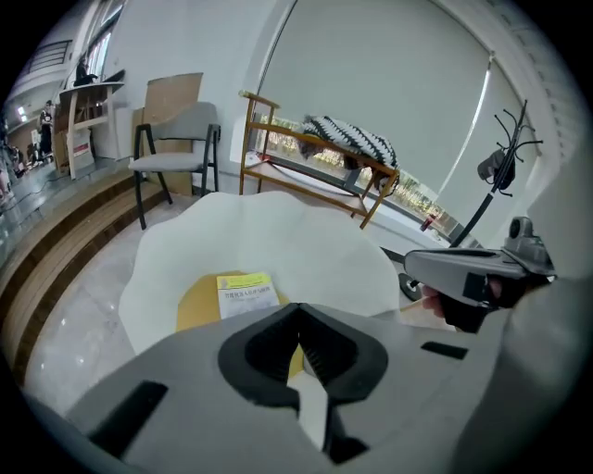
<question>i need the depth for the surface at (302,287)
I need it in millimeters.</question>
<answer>488 mm</answer>
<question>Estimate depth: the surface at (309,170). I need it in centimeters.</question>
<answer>113.0 cm</answer>
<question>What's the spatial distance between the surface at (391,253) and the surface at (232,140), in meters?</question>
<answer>1.606 m</answer>
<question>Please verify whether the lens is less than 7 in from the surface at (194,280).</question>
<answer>No</answer>
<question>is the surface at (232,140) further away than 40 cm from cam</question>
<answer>Yes</answer>
